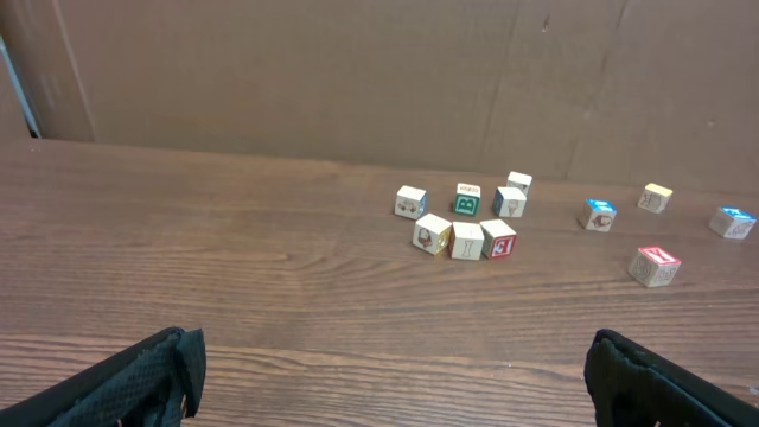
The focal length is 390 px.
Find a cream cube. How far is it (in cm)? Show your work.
Pixel: (431, 237)
Opposite edges: (415, 225), (447, 241)
Size in pixels = √((447 - 415)² + (241 - 225)²) = 36 px
Actual size ≈ 3.7 cm
Depth = focal length × actual size / size in pixels = 390 × 3.7 / 36 = 40.1 cm
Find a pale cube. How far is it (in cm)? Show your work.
Pixel: (467, 239)
Opposite edges: (465, 259), (468, 223)
Size in pixels = √((468 - 465)² + (259 - 223)²) = 36 px
Actual size ≈ 3.9 cm
Depth = focal length × actual size / size in pixels = 390 × 3.9 / 36 = 42.2 cm
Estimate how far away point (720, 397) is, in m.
0.062
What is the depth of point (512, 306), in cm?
35.7
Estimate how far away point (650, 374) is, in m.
0.072
